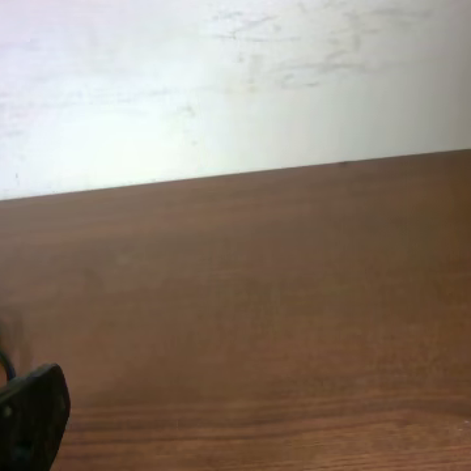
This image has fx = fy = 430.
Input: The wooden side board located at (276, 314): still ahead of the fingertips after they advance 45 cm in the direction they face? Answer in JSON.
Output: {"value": false}
